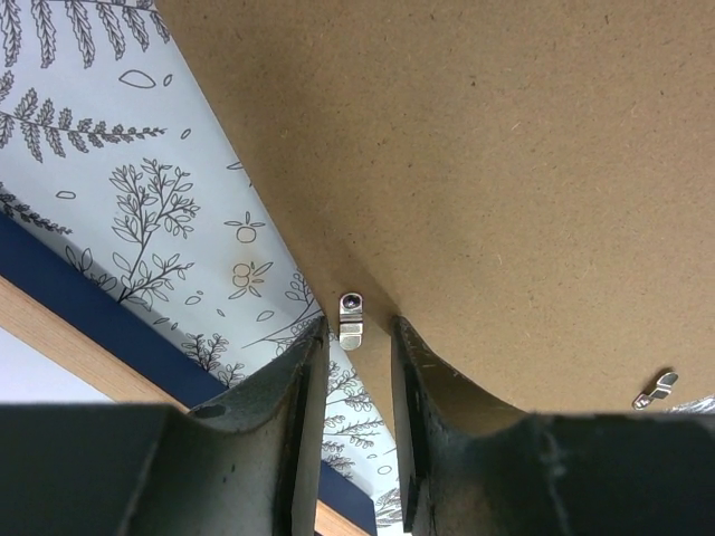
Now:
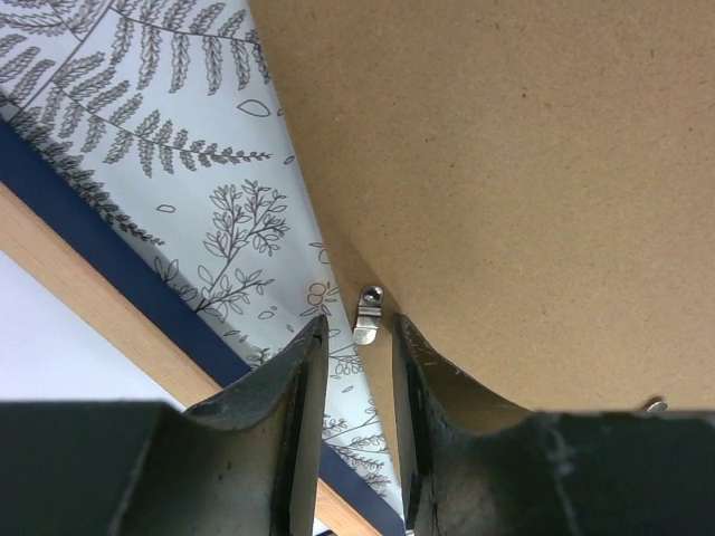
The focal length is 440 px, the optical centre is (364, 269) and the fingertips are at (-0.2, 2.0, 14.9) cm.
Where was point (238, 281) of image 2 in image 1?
[157, 267]
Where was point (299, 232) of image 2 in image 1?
[212, 212]
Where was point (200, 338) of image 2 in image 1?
[123, 328]
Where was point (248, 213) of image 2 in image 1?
[153, 195]
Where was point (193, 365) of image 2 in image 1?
[110, 356]
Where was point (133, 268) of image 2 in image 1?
[39, 259]
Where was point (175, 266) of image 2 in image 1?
[89, 255]
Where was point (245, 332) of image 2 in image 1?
[174, 319]
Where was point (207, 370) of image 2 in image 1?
[126, 360]
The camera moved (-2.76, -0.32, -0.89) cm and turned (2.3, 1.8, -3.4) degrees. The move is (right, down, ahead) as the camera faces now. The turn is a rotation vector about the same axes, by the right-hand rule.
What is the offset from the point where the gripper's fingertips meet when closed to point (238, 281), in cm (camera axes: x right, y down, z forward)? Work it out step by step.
In image 1: (157, 267)
Lens distortion: small
Without the rotation = (157, 267) rotated by (-2.3, -1.8, 3.4) degrees = (140, 272)
Parallax in x = 140 - 238 = -98 px
Pixels from centre = 140 - 364 = -224 px
Depth = (focal length · move right - pixels from centre · move ahead) / parallax = (440 · (-2.76) - (-224) · (-0.89)) / (-98) = (-1214.4 - 199.36) / (-98) = -1413.76 / (-98) = 14.4 cm
Right of the camera = (x - centre x) · depth / focal length = (238 - 364) · 14.4 / 440 = -4.1 cm
Down from the camera = (y - centre y) · depth / focal length = (281 - 269) · 14.4 / 440 = 0.4 cm
From the fingertips = (right, down, depth) - fingertips = (-4.1, 0.4, 14.4) - (-0.2, 2.0, 14.9) = (-3.9, -1.6, -0.5) cm
Would closing now pinch that exact spot? maybe
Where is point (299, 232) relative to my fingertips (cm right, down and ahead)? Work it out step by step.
In image 1: (212, 212)
Lens distortion: small
Without the rotation = (212, 212) rotated by (-2.3, -1.8, 3.4) degrees = (200, 220)
Parallax in x = 200 - 299 = -99 px
Pixels from centre = 200 - 364 = -164 px
Depth = (focal length · move right - pixels from centre · move ahead) / parallax = (440 · (-2.76) - (-164) · (-0.89)) / (-99) = (-1214.4 - 145.96) / (-99) = -1360.36 / (-99) = 13.7 cm
Right of the camera = (x - centre x) · depth / focal length = (299 - 364) · 13.7 / 440 = -2.0 cm
Down from the camera = (y - centre y) · depth / focal length = (232 - 269) · 13.7 / 440 = -1.2 cm
From the fingertips = (right, down, depth) - fingertips = (-2.0, -1.2, 13.7) - (-0.2, 2.0, 14.9) = (-1.8, -3.2, -1.2) cm
Would closing now pinch that exact spot? no
